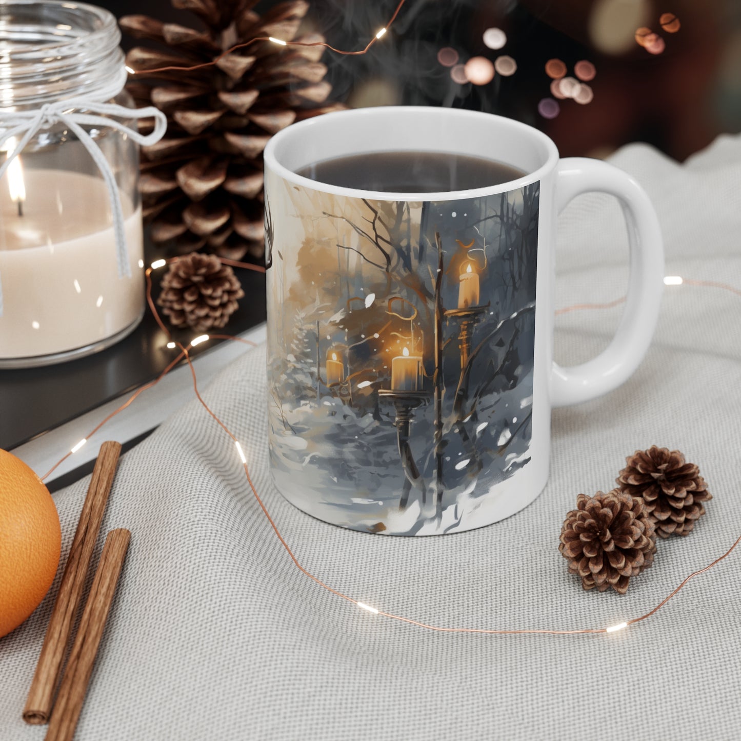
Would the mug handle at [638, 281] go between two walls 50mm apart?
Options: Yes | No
Yes
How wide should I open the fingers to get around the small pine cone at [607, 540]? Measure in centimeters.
2.6cm
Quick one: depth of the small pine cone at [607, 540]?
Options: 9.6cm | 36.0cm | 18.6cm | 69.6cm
36.0cm
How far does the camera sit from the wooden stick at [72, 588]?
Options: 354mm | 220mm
354mm
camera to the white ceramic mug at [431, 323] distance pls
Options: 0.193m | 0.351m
0.351m
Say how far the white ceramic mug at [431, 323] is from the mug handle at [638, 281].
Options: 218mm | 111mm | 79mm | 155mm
79mm
